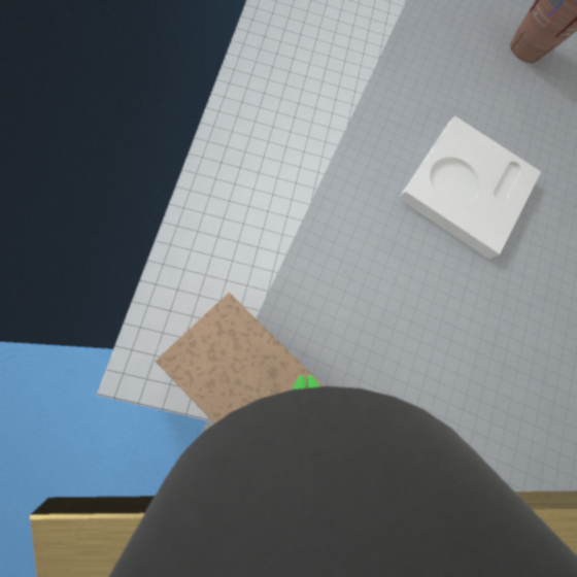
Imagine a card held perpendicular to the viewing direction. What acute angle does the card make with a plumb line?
75°

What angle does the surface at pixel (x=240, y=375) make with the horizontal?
0°

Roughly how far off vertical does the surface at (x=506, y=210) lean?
90°

